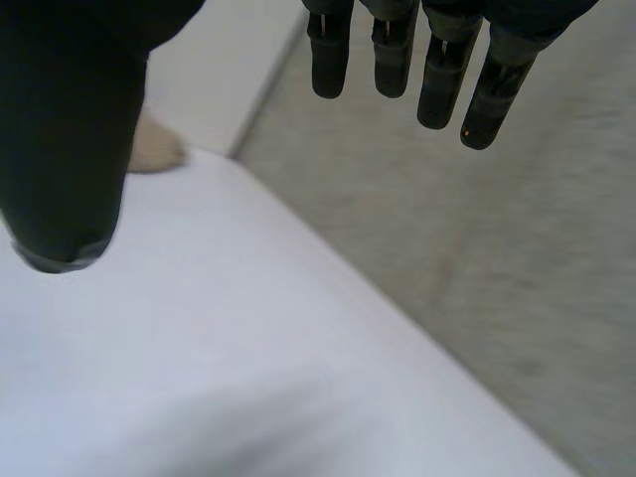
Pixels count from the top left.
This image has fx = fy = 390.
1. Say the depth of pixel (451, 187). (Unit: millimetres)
663
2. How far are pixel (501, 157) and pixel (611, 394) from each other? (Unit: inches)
14.3
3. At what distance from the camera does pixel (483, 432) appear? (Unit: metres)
0.477
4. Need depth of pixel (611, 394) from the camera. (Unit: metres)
0.513
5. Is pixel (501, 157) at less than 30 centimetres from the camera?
no
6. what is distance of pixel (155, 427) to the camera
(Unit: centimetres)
24.8
